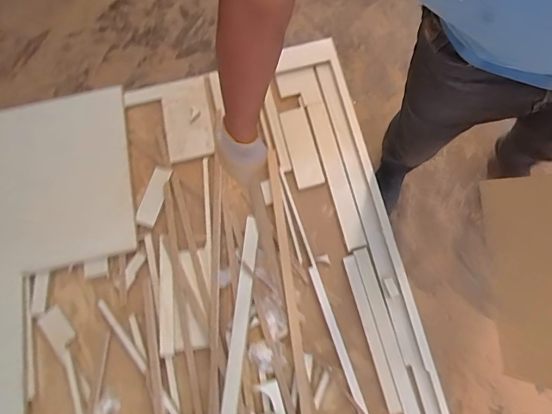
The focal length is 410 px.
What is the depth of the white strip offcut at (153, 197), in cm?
127.3
